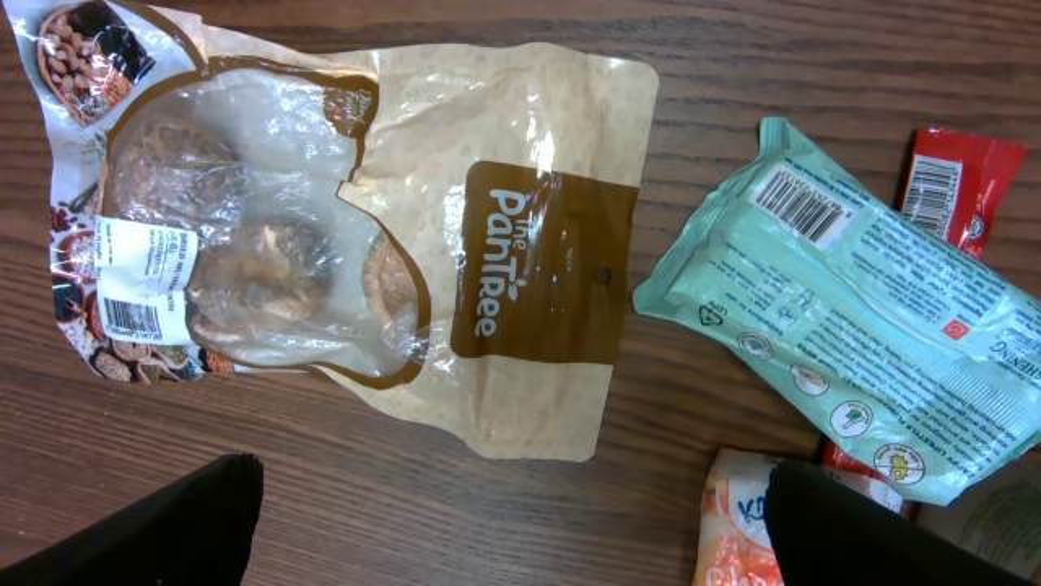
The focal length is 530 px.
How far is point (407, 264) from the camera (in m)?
0.188
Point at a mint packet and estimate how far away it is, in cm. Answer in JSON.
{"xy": [846, 318], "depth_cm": 16.9}
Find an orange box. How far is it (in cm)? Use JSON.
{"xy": [736, 524], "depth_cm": 18.8}
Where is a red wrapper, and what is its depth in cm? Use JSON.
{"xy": [958, 170], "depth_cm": 17.8}
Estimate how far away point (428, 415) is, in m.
0.209
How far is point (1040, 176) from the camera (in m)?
0.181
